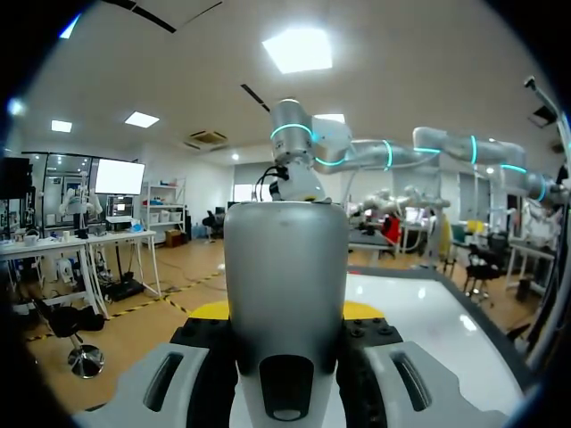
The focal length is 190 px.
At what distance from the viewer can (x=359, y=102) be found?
7.463 feet

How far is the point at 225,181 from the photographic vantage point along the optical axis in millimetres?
5770

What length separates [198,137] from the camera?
3.70 m

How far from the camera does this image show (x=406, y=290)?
532 mm

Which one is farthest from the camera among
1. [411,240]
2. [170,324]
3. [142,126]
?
[411,240]

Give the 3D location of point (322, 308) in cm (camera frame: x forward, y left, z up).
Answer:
(7.4, -1.4, -3.7)

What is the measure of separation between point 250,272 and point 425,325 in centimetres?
47.8

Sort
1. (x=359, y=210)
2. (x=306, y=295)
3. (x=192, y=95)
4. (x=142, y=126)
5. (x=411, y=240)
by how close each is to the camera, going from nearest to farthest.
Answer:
(x=306, y=295), (x=359, y=210), (x=192, y=95), (x=142, y=126), (x=411, y=240)

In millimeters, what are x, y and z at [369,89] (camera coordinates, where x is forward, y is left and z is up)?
(1892, -1052, 1731)

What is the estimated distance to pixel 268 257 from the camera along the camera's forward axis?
71 millimetres

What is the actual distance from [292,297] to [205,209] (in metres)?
5.80

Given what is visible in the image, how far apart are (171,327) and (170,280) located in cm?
110.8

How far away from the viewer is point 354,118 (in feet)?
9.11

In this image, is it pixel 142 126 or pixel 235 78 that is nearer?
pixel 235 78

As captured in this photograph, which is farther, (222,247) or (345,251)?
(222,247)

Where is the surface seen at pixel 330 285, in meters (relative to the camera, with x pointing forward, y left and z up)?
(0.076, -0.017, -0.028)

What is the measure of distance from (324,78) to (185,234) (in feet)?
14.57

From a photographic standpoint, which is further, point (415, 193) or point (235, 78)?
point (235, 78)

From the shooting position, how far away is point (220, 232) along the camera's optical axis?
5.45 m

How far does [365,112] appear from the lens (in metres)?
2.53

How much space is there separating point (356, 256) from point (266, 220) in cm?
392.9

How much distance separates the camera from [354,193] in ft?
15.86

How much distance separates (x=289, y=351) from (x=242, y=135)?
431.0 cm
